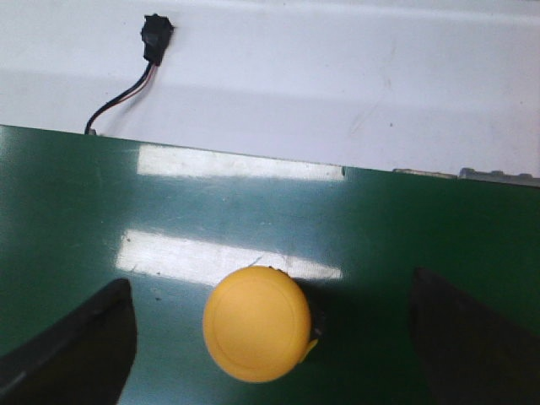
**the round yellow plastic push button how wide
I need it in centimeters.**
3.7 cm.

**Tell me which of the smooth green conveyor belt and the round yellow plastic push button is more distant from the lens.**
The smooth green conveyor belt.

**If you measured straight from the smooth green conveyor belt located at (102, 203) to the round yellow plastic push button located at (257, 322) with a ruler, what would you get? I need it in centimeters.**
14.6 cm.

